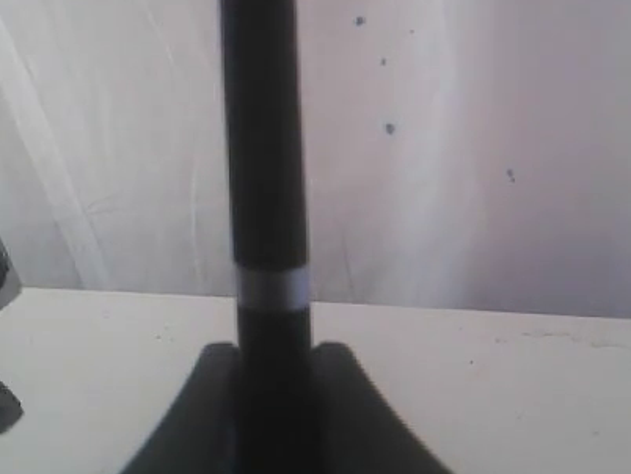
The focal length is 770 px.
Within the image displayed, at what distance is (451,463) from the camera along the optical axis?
20.99 inches

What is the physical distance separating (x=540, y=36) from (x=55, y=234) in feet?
2.358

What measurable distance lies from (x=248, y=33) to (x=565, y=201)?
2.107 feet

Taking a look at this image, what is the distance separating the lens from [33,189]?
105.0cm

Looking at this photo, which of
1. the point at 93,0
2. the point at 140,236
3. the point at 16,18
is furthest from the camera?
the point at 140,236

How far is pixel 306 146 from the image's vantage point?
31.79 inches

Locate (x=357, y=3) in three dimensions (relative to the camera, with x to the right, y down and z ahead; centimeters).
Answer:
(3.8, -21.4, 70.5)

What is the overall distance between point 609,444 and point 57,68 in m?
0.721

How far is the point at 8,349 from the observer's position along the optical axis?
0.851m

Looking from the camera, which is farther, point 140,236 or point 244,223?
point 140,236

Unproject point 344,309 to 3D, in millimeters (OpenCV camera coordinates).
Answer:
(27, 70, 749)

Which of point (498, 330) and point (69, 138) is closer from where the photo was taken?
point (498, 330)

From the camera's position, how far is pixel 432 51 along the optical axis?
0.690 m

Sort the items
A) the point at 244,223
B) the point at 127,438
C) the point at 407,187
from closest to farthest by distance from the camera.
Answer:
the point at 244,223 < the point at 127,438 < the point at 407,187

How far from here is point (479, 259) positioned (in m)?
0.754

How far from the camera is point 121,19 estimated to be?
0.834 m

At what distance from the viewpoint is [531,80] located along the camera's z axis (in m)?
0.657

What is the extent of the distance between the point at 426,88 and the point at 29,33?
1.648 ft

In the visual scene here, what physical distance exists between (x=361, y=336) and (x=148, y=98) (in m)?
0.382

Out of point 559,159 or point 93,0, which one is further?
point 93,0

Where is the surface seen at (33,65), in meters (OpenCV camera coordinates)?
(-0.349, -0.213, 0.931)

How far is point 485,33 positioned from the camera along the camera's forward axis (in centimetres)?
65.9

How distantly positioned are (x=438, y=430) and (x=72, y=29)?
611 millimetres
